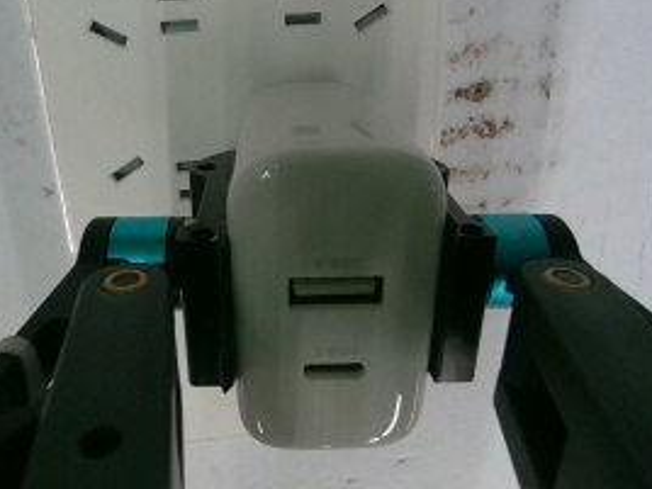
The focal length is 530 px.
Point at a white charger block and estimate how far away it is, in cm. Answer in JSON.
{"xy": [336, 198], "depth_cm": 7.4}
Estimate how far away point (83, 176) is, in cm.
11.6
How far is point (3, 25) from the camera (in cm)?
13.0
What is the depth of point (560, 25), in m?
0.14
